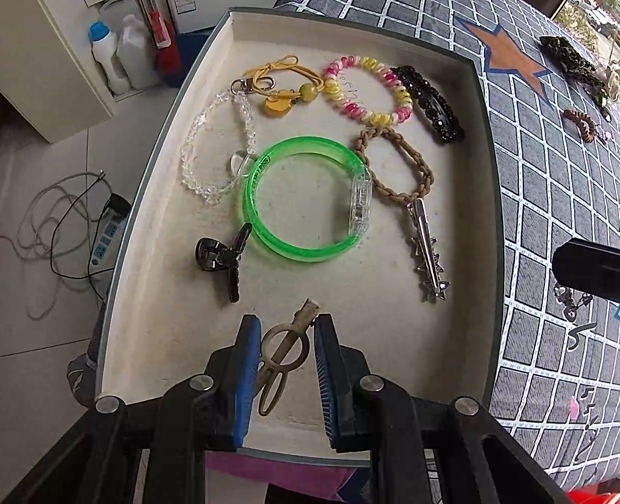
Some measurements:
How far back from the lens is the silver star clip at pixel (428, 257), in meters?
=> 0.18 meters
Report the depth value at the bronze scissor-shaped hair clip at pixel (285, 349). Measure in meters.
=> 0.13 meters
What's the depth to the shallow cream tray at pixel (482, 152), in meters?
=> 0.19 meters
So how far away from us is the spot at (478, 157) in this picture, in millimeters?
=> 198 millimeters
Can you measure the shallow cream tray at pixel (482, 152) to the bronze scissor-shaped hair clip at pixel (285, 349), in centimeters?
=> 19 centimeters
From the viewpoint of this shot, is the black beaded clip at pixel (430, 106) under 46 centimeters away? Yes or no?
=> yes
